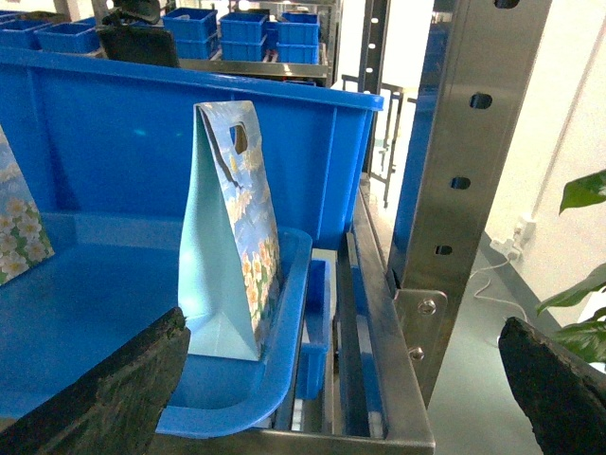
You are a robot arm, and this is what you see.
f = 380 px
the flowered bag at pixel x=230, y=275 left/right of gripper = left
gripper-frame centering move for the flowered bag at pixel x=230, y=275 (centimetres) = left 6; down 7
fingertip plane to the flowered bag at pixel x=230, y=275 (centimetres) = 11
